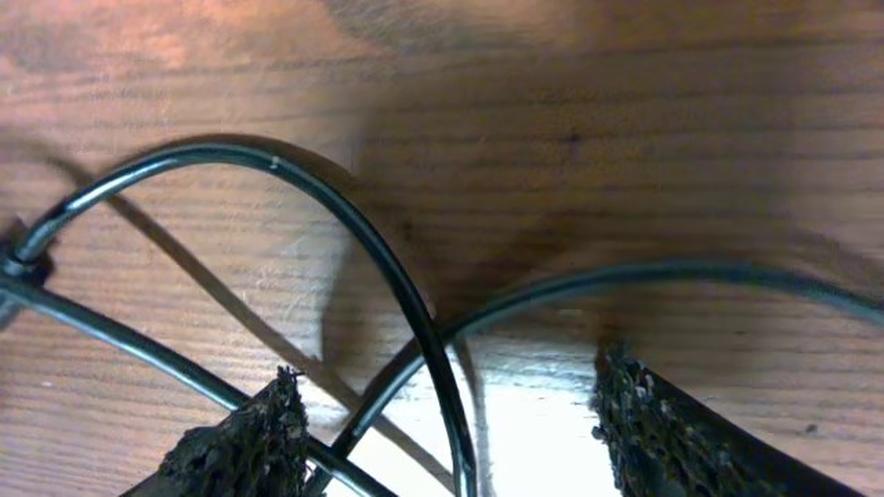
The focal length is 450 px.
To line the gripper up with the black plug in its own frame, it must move 1.6 centimeters up.
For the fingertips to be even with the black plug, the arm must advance 3.2 centimeters.
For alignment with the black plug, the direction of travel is left.
